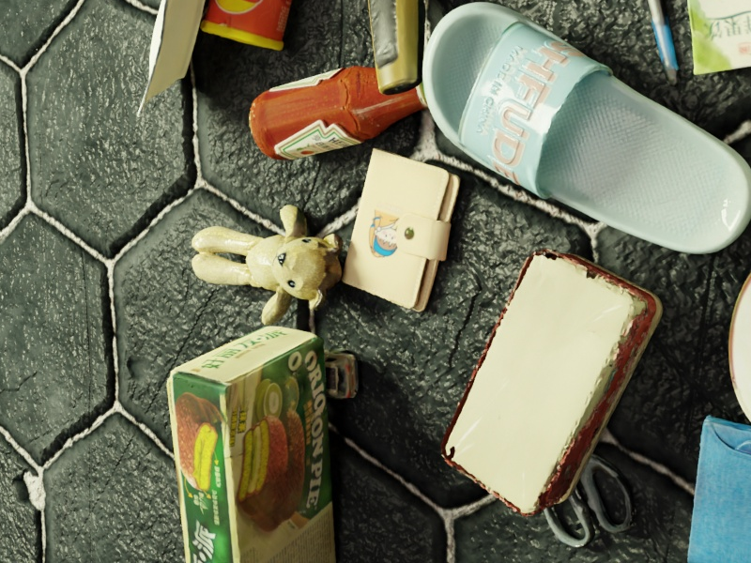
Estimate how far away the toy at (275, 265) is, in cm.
73.4
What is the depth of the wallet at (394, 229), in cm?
68.7
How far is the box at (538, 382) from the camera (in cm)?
58.6
